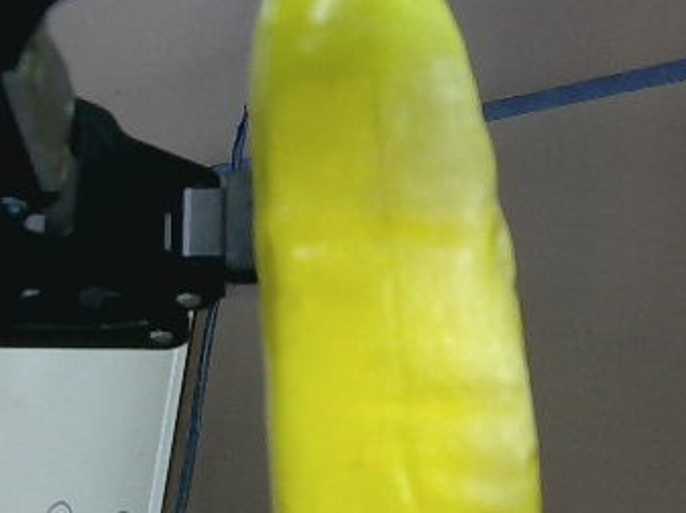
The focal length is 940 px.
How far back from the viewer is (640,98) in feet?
1.316

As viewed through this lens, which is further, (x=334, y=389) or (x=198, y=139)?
(x=198, y=139)

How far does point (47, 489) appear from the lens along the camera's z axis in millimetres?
600

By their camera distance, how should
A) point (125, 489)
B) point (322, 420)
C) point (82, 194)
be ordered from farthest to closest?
point (125, 489) > point (82, 194) > point (322, 420)

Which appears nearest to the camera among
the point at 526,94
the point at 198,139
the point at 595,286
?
the point at 595,286

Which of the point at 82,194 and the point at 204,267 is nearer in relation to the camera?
the point at 82,194

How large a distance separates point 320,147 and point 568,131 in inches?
12.44

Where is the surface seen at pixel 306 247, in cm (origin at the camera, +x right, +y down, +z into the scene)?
(-0.5, -0.1, 12.0)

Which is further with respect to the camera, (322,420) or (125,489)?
(125,489)

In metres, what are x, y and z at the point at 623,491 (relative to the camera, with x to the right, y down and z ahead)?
(0.107, 0.089, 0.357)

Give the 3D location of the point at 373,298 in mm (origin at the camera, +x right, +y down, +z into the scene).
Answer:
(4, 5, 118)

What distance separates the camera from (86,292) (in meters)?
0.193

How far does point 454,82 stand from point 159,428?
449mm

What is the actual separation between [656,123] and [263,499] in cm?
26.0

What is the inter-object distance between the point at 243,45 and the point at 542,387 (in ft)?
1.037

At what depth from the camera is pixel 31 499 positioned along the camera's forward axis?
60.7cm

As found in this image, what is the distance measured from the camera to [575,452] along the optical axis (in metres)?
0.375

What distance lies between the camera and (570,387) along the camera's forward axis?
1.260ft

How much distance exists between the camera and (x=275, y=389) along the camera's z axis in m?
0.120

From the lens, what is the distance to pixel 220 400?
0.519 meters

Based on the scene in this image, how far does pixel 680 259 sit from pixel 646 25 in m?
0.108

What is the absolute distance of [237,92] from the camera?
59.0 cm

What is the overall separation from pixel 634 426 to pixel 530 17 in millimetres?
202
